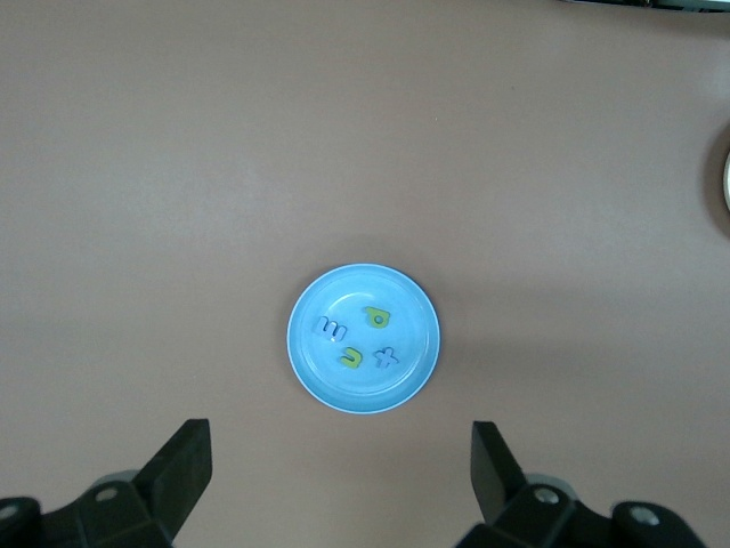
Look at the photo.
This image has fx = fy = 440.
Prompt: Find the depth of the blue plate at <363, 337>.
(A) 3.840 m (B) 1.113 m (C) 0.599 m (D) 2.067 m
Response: C

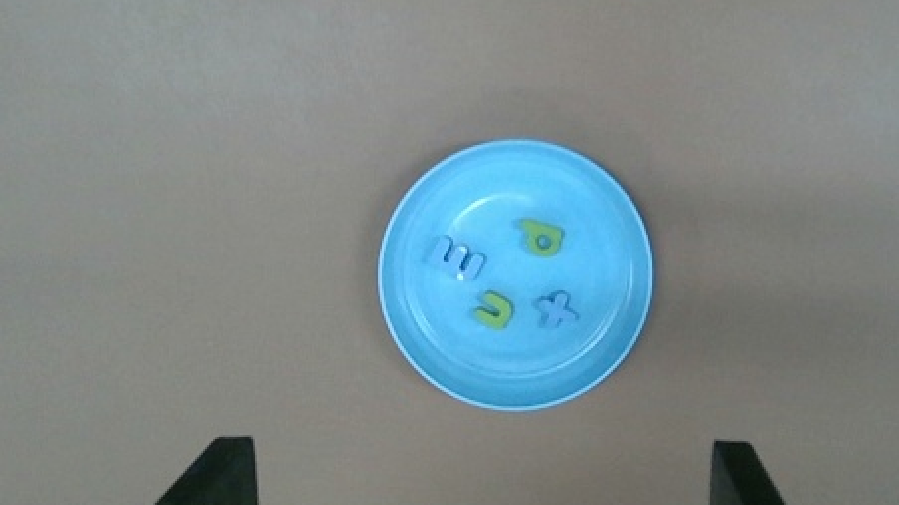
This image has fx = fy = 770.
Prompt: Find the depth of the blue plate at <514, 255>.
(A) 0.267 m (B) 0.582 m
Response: B

